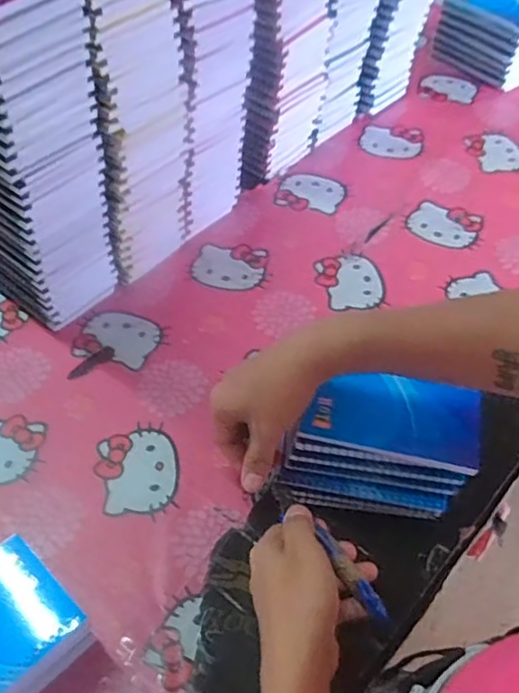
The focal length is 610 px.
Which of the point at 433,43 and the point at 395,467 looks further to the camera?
the point at 433,43

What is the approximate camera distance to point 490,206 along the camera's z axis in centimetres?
79.8

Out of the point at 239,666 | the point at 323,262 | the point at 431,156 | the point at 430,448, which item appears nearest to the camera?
the point at 239,666

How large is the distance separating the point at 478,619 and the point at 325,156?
110.3 cm

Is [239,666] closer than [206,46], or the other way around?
[239,666]

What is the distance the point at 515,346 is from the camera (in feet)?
1.262

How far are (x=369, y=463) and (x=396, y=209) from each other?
40.2cm

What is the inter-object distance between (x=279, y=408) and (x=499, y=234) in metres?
0.454

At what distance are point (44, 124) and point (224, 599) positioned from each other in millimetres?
385

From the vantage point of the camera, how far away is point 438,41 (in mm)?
1021

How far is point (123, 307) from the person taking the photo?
64.0 cm

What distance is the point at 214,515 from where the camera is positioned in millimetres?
492

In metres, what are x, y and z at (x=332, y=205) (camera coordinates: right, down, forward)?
(0.084, -0.163, 0.777)

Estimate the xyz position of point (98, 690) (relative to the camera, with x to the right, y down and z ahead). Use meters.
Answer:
(-0.112, 0.241, 0.390)

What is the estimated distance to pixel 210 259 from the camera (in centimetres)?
70.0

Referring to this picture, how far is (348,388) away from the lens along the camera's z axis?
49.5cm

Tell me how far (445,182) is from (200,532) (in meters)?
0.557

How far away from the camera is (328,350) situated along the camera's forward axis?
412mm

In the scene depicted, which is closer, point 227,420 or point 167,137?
point 227,420

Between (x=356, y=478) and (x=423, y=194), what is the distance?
0.445m

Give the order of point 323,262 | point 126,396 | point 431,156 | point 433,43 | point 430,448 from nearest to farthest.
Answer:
point 430,448, point 126,396, point 323,262, point 431,156, point 433,43

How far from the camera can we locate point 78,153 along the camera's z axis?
522 mm

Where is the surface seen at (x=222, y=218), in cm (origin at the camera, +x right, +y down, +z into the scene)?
(-4.6, -14.6, 74.7)
